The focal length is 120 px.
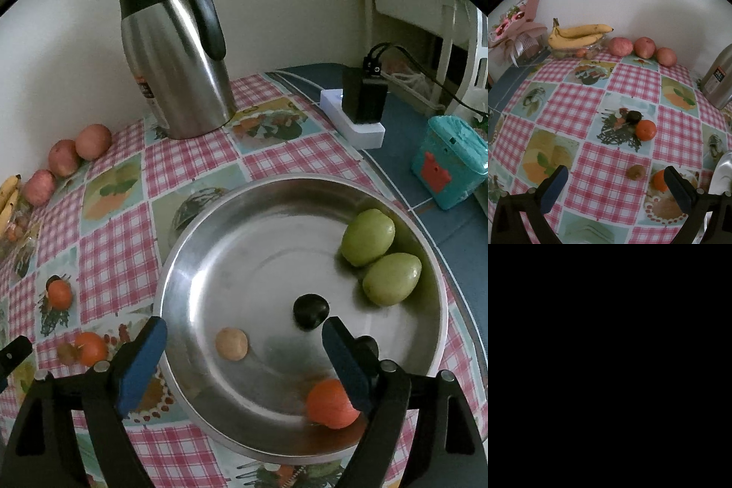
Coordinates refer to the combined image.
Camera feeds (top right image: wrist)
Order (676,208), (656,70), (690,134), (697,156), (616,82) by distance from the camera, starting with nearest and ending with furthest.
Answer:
1. (676,208)
2. (697,156)
3. (690,134)
4. (616,82)
5. (656,70)

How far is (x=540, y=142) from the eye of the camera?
19.7cm

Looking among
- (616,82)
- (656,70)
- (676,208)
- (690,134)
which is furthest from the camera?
(656,70)

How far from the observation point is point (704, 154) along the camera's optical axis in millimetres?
185

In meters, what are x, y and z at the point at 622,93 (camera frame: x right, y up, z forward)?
(0.028, 0.064, 0.253)

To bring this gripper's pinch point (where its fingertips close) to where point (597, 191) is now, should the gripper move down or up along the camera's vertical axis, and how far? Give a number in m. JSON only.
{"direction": "down", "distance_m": 0.064}

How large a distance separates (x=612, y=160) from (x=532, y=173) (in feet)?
0.511

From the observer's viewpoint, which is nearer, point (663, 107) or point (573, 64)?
point (663, 107)

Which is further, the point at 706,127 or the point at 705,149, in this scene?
the point at 706,127

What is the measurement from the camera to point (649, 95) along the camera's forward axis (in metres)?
0.252

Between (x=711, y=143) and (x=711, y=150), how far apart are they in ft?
0.063

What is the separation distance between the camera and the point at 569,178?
0.548 feet

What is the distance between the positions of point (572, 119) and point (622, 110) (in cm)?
10.2

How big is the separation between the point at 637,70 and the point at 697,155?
0.263 meters

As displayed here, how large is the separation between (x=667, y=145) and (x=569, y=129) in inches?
7.47

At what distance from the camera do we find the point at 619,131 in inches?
8.27

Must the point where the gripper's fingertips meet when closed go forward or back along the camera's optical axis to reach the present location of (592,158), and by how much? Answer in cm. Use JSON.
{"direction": "forward", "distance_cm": 5.9}

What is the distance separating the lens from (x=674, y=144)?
7.78 inches

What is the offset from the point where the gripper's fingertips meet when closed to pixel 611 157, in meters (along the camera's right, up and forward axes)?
(-0.003, -0.013, 0.060)

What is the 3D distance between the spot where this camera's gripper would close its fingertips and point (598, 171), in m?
0.064

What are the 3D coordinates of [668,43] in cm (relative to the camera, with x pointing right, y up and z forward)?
(20.0, 28.7, 29.9)

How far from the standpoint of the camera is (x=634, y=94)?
254 mm

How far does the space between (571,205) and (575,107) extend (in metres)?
0.190

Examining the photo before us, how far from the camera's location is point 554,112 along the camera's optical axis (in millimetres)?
229

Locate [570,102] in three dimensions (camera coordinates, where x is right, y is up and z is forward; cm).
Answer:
(-8.7, 4.4, 24.2)

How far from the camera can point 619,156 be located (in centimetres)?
18.8
